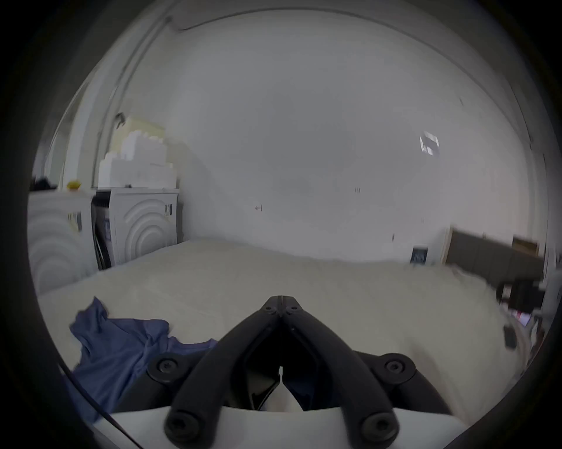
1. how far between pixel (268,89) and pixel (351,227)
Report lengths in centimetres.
120.7 centimetres
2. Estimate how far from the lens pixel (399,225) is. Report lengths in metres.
1.009 metres
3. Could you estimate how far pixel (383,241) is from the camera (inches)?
40.6 inches
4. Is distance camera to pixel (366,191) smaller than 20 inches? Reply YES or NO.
NO
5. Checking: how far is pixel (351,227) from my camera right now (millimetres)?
1047 millimetres
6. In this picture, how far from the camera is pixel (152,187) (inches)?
31.2 inches
